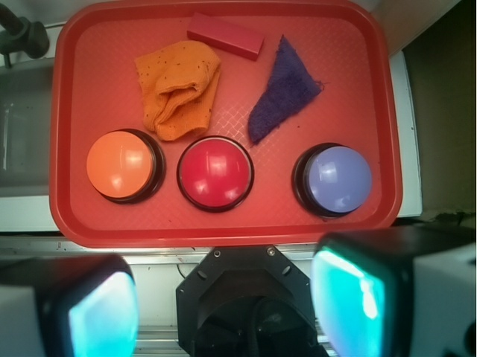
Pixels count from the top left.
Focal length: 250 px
If the aim is to nudge the purple button near [337, 178] so it ends up further from the red block near [225, 35], should the gripper contact the purple button near [337, 178] on its right or left side from the camera's perspective?
Answer:
Left.
Would a hand coming straight in from the right edge of the frame pass the orange button near [123, 164]'s horizontal position before reaching the purple button near [337, 178]'s?
Answer:
No.
